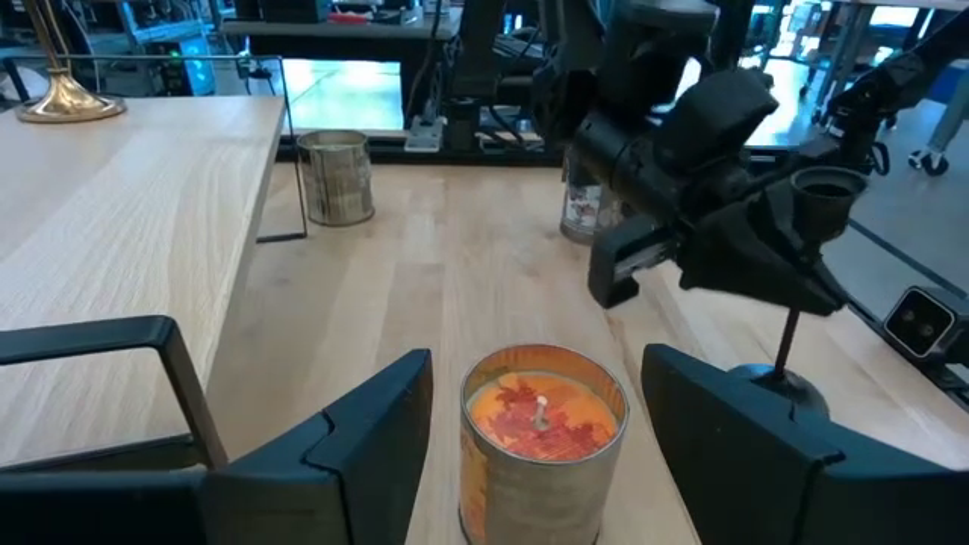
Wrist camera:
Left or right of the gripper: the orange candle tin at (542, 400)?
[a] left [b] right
b
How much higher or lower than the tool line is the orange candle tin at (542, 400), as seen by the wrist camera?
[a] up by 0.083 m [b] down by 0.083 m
b
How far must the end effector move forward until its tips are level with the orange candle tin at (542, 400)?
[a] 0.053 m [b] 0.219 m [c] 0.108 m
c
